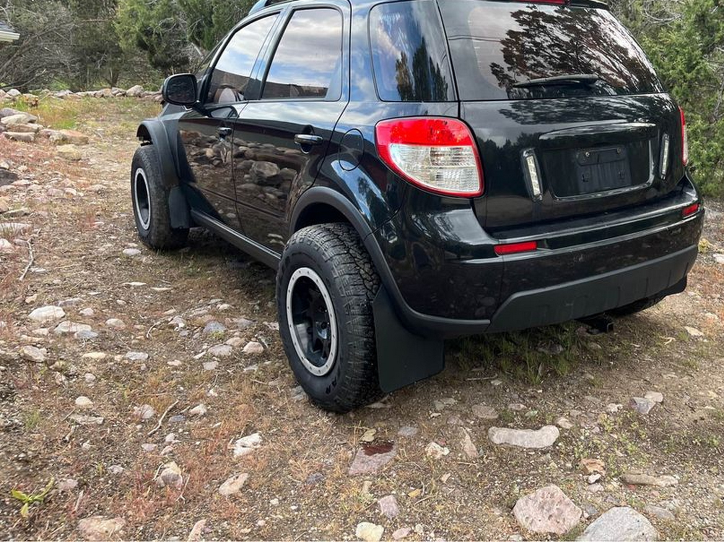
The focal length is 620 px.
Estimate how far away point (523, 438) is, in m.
2.55
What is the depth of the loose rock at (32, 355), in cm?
304.5
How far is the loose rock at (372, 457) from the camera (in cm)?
242.2
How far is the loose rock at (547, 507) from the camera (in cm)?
213.3
